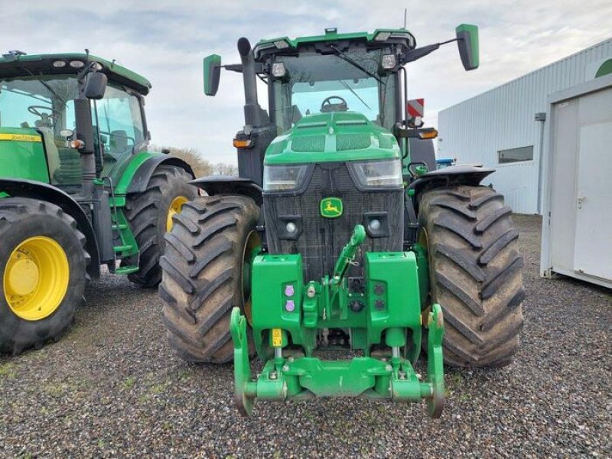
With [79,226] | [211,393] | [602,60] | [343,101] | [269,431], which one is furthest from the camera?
[602,60]

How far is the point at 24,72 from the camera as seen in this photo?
480 centimetres

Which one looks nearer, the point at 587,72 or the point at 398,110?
the point at 398,110

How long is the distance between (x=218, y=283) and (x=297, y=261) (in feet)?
2.10

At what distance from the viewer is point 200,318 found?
8.89 feet

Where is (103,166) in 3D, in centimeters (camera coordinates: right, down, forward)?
(-247, -77, 526)

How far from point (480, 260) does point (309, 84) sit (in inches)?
81.8

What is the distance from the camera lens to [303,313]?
237cm

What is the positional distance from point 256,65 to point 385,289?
243cm

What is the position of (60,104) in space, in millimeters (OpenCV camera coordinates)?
(-2842, -1445, 4980)

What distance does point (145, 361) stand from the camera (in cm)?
346

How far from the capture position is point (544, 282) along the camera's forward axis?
18.8 feet

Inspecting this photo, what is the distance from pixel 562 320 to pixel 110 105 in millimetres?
5685

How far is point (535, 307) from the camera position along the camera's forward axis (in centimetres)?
460

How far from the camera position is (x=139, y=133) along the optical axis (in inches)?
241

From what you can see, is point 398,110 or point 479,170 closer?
point 479,170

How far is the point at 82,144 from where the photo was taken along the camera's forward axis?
454 centimetres

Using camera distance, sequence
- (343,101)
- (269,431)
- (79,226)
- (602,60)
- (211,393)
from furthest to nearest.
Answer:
(602,60) > (79,226) > (343,101) > (211,393) > (269,431)

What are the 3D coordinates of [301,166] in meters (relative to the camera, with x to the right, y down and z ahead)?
(-0.03, -0.38, 2.57)

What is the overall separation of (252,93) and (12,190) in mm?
2418

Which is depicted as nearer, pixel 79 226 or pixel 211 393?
pixel 211 393

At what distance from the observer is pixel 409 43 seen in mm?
3621

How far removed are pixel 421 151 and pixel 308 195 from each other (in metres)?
2.59
